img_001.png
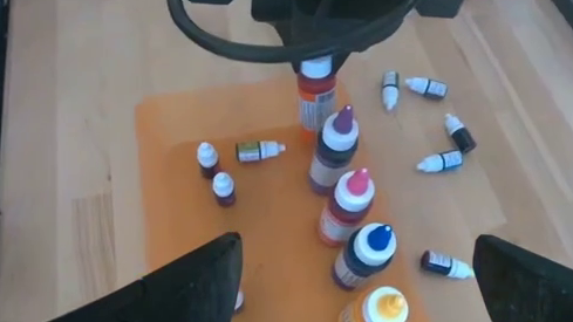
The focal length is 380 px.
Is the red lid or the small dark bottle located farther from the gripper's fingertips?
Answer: The small dark bottle
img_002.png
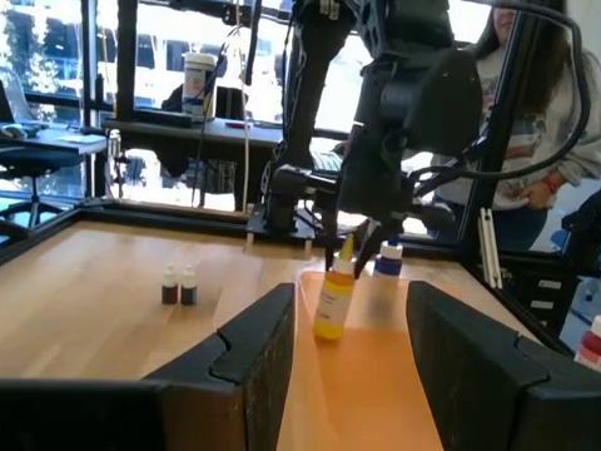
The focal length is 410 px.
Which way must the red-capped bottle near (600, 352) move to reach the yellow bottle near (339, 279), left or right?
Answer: Left
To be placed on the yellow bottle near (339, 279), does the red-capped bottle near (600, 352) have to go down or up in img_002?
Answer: Up
